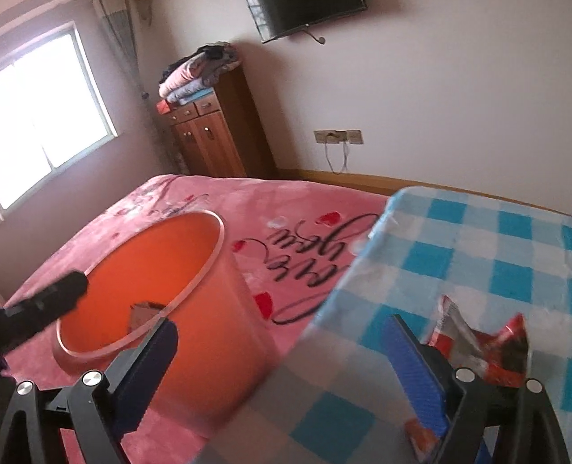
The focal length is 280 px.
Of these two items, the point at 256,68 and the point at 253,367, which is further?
the point at 256,68

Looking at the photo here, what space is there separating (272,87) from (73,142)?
185.5 centimetres

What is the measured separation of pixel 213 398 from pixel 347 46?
154.7 cm

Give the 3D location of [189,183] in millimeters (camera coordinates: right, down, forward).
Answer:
(-425, -219, 1159)

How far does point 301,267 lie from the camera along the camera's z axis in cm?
52.1

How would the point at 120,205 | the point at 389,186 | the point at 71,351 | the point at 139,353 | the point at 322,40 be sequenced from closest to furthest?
the point at 139,353 → the point at 71,351 → the point at 322,40 → the point at 120,205 → the point at 389,186

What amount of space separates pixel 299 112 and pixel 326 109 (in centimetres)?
21.4

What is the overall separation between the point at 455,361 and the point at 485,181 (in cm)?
135.5

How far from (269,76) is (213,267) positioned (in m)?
1.80

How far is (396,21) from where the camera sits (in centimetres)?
93.8

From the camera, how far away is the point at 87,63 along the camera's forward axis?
1.66m

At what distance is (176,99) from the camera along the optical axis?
6.070ft

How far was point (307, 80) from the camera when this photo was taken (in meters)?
1.49

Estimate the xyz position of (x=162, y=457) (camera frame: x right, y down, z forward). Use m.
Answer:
(-0.179, 0.323, 0.266)

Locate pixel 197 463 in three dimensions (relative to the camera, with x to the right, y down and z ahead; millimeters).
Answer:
(-83, 215, 178)

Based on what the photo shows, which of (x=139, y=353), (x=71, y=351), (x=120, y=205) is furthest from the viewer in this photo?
(x=120, y=205)

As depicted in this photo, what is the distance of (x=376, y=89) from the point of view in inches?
49.66

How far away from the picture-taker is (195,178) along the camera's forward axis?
120.7cm

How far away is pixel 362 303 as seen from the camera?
0.28m

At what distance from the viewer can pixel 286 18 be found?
3.889ft

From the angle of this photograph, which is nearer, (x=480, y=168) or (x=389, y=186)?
(x=480, y=168)

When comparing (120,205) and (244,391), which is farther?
(120,205)

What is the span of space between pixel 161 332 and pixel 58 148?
2.73 metres
